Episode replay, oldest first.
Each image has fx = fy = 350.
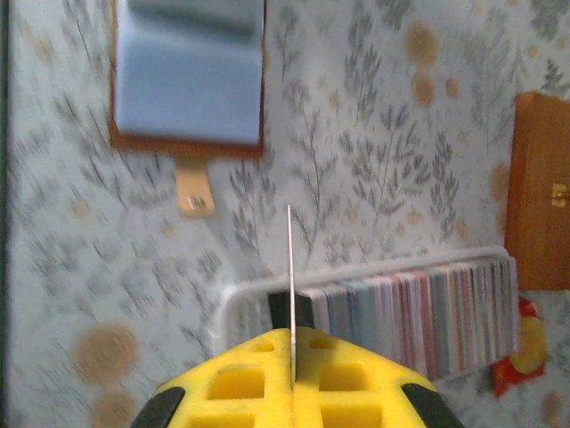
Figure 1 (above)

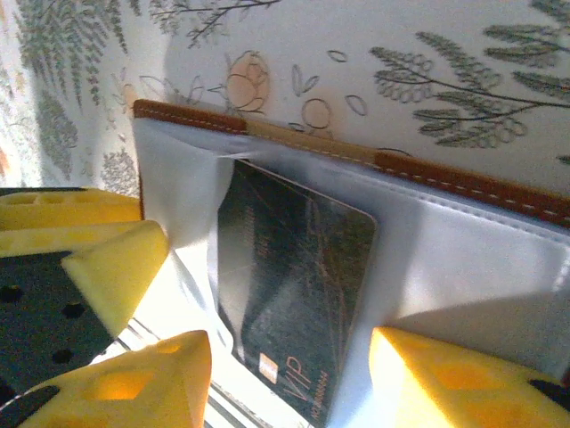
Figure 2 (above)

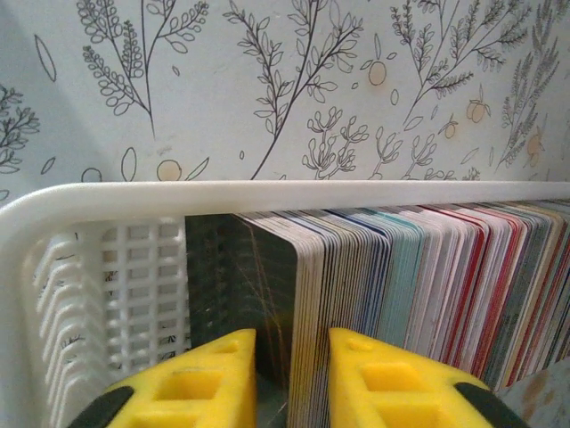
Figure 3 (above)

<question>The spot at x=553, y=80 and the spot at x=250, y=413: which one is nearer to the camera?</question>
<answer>The spot at x=250, y=413</answer>
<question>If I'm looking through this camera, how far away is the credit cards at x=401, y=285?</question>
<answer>About 0.098 m</answer>
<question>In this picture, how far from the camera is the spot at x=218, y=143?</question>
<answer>About 0.118 m</answer>
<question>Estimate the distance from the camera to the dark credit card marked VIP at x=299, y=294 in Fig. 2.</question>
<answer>About 0.105 m</answer>
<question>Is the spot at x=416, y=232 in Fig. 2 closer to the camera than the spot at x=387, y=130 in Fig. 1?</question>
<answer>Yes</answer>
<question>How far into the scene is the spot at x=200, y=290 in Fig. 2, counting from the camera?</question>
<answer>About 0.151 m</answer>
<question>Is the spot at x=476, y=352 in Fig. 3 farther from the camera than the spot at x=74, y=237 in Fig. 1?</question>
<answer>No</answer>
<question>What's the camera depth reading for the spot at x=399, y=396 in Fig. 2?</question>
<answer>About 0.073 m</answer>
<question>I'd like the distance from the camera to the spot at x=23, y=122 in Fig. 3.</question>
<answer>About 0.092 m</answer>
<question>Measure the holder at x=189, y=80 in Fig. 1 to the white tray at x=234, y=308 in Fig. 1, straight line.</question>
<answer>About 0.164 m</answer>
